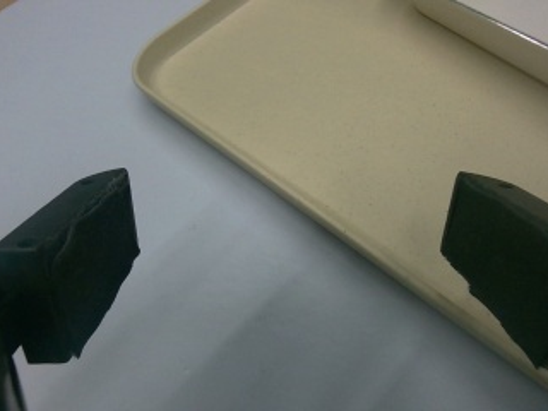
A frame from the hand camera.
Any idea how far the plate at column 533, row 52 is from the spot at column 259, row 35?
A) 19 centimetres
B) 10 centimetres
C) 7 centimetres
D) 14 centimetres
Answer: D)
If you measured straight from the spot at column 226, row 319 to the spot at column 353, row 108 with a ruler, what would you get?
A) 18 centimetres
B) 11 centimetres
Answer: B)
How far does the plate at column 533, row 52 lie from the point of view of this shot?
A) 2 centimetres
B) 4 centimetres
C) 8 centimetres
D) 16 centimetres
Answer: D)
